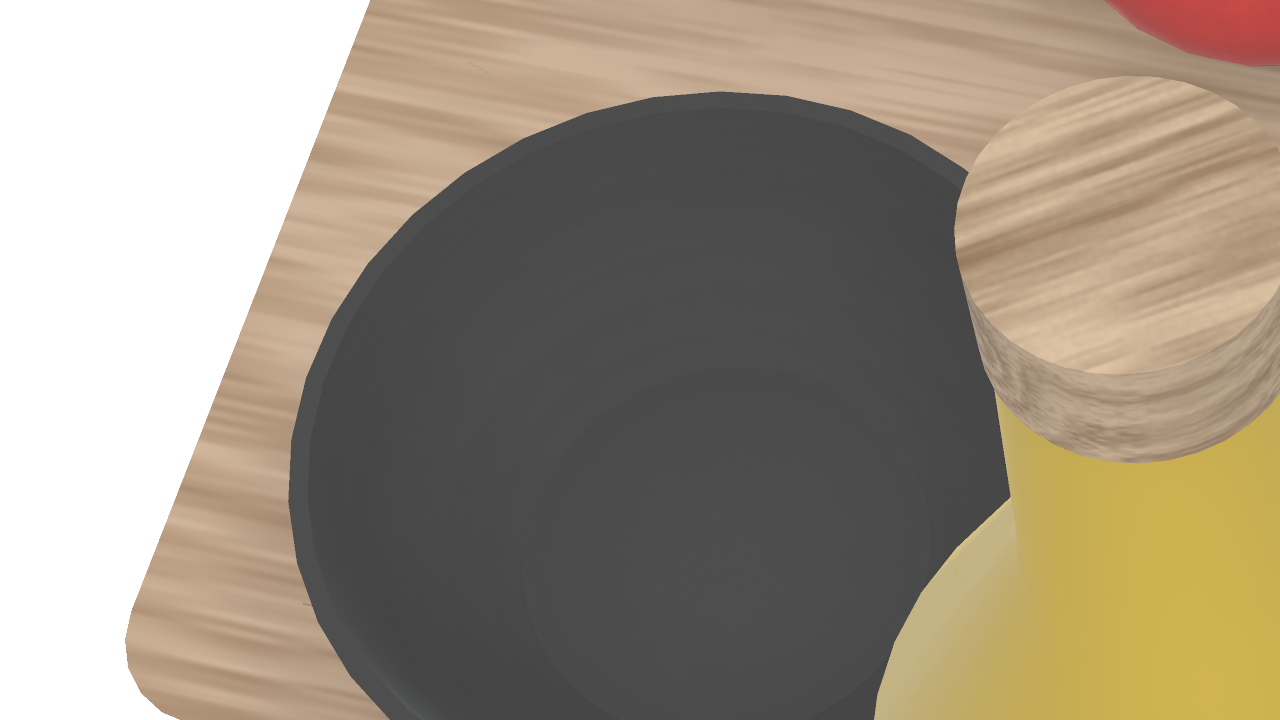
| more distant: the spot at pixel (1085, 343) or the bowl at (650, 422) | The bowl at (650, 422). |
| the spot at pixel (507, 399) z-depth | 74.1 cm. |
| distance from camera to the spot at pixel (354, 635) | 69.5 cm. |
